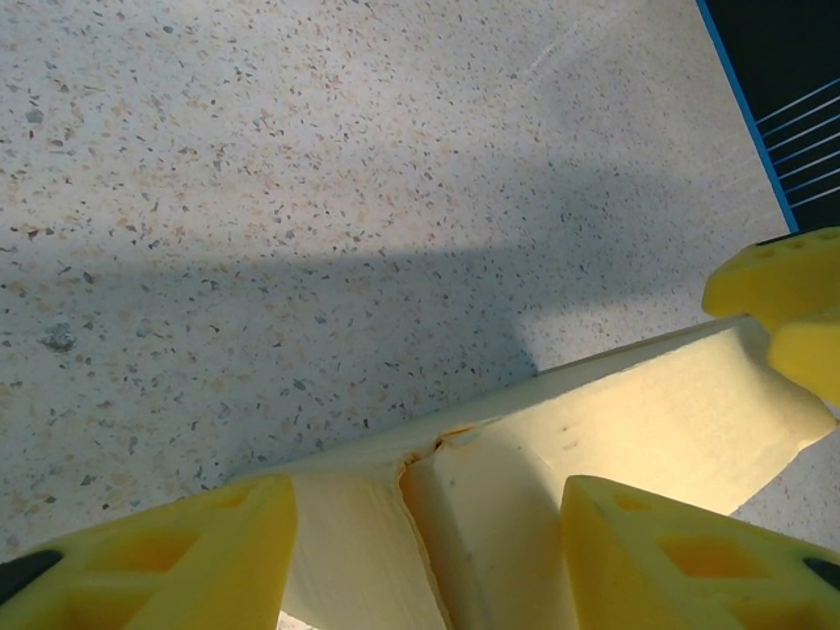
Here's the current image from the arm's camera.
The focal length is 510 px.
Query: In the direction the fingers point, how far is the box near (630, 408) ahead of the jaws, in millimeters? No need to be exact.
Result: ~27 mm
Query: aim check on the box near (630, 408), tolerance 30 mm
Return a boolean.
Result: false
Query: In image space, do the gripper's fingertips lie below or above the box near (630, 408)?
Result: below
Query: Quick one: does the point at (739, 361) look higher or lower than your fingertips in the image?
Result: higher
